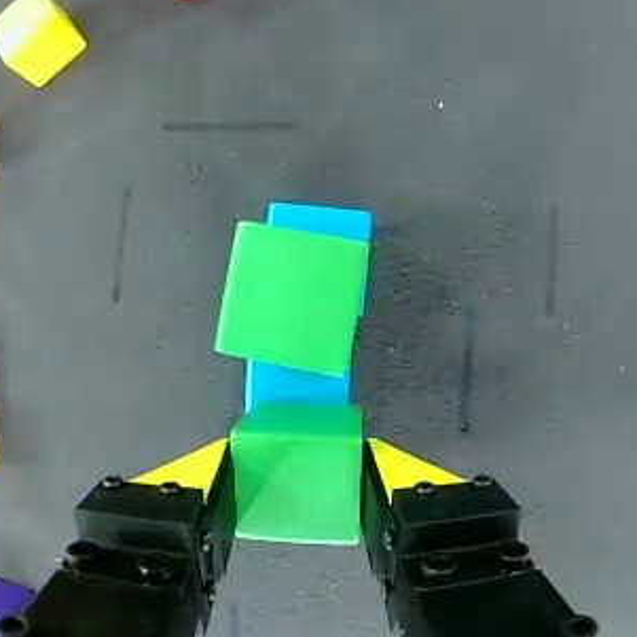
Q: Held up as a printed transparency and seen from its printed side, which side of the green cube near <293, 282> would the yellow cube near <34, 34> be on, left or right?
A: left
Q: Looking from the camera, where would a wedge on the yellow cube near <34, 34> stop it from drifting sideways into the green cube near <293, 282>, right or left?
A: right
